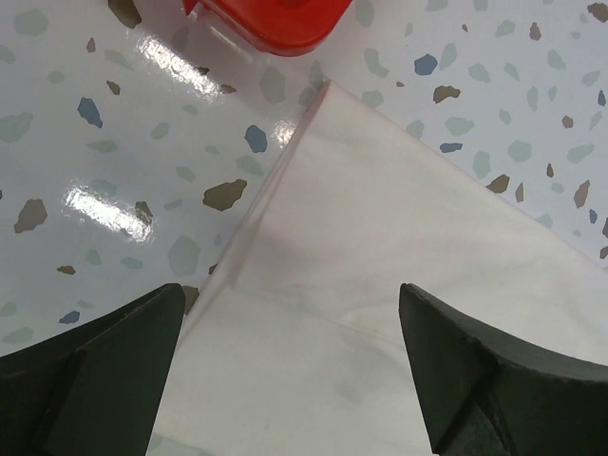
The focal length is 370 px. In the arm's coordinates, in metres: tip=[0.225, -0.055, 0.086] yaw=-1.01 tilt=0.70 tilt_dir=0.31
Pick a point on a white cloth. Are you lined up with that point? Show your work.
White cloth: at (290, 363)
Where the gripper would land if it went straight down: (268, 250)
Offset right in the image ≈ 0.012 m
Offset up in the image ≈ -0.076 m
Image right, in the arm's axes = (cos(yaw), sin(yaw)) = (cos(-1.01), sin(-1.01)) = (0.532, -0.847)
Image up, in the arm's axes = (-sin(yaw), cos(yaw)) = (0.847, 0.532)
Move = offset right * image right + offset up * image up = 0.012 * (0.532, -0.847) + (-0.076) * (0.847, 0.532) = (-0.058, -0.051) m
Goal = tip + move = (0.225, -0.055) + (-0.058, -0.051) = (0.167, -0.106) m
Distance to move = sqrt((-0.058)^2 + (-0.051)^2) = 0.077 m
Lined up (within 0.02 m)? 0.077 >= 0.02, so no
